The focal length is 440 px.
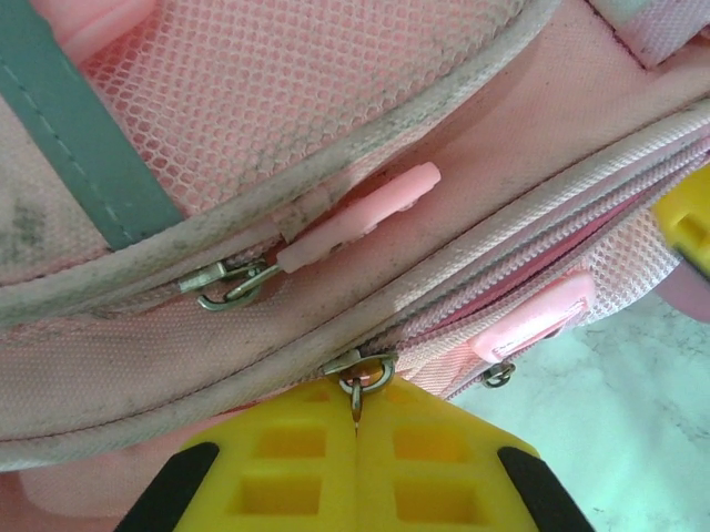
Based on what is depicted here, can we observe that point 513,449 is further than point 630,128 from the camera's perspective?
No

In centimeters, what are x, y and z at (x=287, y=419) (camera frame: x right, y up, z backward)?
(-1.1, -2.6, -7.2)

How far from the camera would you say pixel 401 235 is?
0.084 metres

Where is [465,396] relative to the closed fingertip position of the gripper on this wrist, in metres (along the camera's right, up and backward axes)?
(0.054, -0.036, -0.118)

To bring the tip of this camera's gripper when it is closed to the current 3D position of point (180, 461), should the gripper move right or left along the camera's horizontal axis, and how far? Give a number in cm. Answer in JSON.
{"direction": "left", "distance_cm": 2.5}

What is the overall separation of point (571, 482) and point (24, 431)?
0.827ft

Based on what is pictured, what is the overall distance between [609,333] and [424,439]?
222mm

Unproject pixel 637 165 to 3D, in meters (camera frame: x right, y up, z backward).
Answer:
(0.057, 0.020, -0.086)

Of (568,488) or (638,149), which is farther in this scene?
(568,488)

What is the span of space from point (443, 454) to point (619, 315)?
0.228 meters

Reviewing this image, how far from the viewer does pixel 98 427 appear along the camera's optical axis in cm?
7.7

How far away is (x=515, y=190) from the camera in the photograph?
0.085 metres

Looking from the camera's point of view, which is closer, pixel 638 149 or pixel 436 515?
pixel 436 515

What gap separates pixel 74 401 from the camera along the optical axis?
77mm

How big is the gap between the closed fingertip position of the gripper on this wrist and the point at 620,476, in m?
0.231

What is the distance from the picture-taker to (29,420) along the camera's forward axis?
2.98 inches

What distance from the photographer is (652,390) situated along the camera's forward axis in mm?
256

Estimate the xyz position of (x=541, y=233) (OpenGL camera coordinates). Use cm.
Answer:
(3.7, 0.6, -8.5)

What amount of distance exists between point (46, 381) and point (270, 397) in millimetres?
40

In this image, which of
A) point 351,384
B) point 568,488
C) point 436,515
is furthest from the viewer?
point 568,488

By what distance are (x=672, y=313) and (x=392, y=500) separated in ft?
0.937

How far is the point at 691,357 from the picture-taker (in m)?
0.268

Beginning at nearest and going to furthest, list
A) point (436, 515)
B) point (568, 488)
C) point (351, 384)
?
point (436, 515)
point (351, 384)
point (568, 488)

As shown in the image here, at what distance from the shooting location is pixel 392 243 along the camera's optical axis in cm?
8.4

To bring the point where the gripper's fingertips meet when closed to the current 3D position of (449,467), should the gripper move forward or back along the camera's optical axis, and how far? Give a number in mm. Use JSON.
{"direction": "back", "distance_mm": 36}

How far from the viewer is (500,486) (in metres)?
0.055

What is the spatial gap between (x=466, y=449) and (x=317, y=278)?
3.9cm
